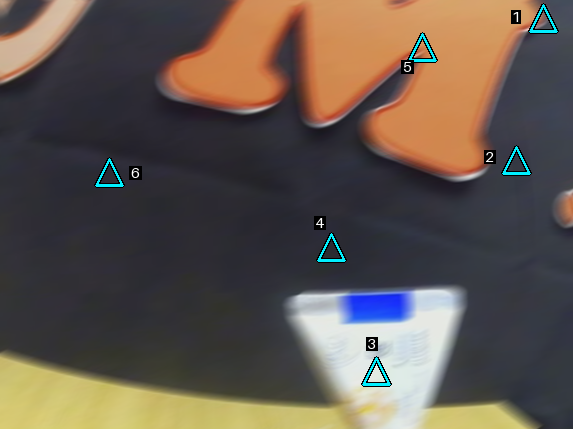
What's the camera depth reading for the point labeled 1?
362 millimetres.

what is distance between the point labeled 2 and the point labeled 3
410 millimetres.

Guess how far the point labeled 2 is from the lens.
400 millimetres.

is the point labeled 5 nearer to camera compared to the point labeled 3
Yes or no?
No.

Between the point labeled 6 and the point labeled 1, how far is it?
563 millimetres.

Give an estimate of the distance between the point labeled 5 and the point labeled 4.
273 millimetres.

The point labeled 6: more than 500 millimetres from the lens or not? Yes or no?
No.

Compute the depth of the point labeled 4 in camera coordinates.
406 millimetres.

